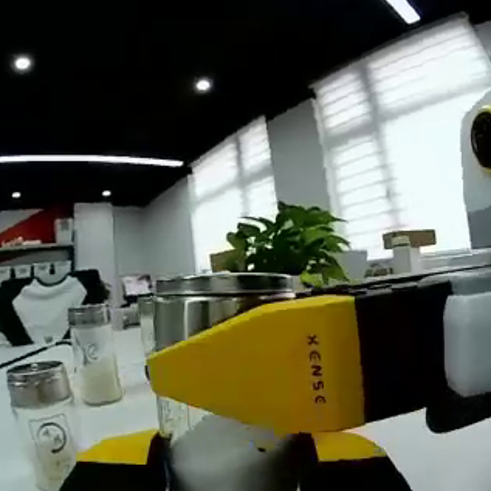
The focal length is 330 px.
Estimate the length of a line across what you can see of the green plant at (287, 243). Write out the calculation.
Real size ≈ 39.1 cm
Edges: (226, 237), (345, 249)
Size in pixels = √((345 - 226)² + (249 - 237)²) = 120 px
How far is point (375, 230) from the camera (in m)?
2.374
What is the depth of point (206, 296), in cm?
8.3
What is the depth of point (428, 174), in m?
1.958
